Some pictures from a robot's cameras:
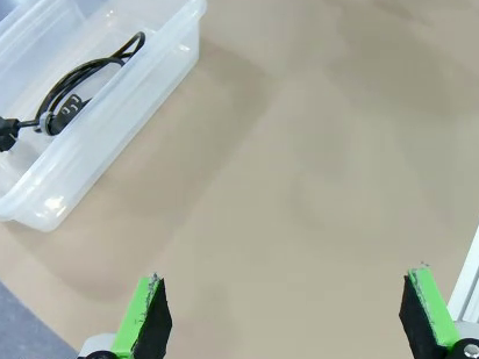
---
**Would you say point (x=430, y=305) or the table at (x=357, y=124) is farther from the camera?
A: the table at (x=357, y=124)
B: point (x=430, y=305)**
A

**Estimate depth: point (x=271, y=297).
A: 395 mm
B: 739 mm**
A

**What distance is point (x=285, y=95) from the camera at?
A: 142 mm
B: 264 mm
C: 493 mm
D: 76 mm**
C

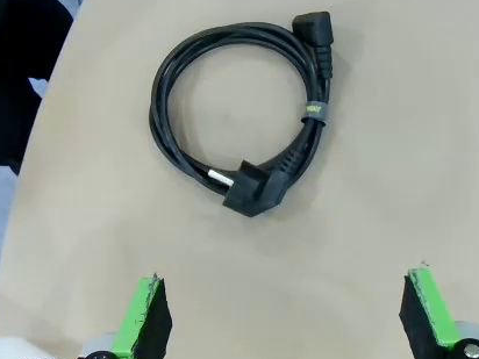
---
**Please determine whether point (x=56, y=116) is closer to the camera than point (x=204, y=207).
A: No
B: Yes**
A

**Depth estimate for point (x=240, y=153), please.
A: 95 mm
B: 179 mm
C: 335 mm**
C

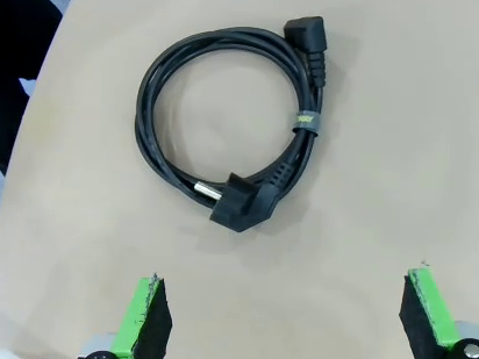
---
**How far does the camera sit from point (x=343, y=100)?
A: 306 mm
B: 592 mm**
A

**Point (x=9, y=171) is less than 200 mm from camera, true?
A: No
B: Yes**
A

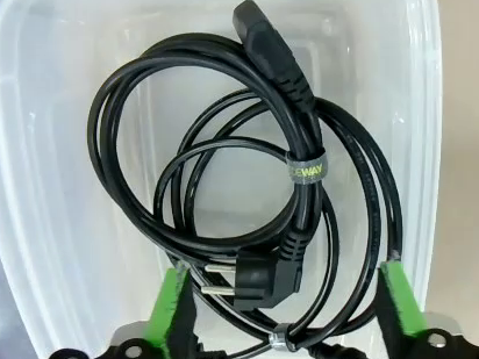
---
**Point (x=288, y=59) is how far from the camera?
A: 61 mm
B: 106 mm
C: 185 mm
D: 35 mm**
C

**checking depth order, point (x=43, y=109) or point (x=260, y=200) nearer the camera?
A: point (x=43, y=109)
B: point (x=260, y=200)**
A

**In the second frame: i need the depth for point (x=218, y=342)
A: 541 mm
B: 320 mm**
B

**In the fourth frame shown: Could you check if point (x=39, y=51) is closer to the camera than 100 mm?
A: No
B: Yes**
A

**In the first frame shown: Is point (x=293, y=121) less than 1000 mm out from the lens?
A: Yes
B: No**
A

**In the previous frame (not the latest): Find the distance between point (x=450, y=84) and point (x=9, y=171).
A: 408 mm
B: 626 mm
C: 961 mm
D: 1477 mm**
A

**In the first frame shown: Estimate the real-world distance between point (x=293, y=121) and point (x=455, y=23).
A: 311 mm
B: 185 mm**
A

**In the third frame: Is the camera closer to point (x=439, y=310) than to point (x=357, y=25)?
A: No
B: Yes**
B

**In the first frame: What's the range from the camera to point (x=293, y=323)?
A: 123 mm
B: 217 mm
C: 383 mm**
C

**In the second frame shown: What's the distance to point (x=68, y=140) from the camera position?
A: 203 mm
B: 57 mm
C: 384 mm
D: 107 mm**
C

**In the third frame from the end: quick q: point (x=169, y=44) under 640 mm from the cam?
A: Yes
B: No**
A

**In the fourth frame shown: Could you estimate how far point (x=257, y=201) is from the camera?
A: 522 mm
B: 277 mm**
B

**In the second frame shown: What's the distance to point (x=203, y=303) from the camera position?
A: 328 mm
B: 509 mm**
A

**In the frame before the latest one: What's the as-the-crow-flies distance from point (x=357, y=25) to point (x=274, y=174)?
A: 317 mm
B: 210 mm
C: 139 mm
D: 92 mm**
C

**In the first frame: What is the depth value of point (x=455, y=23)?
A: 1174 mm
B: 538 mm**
B

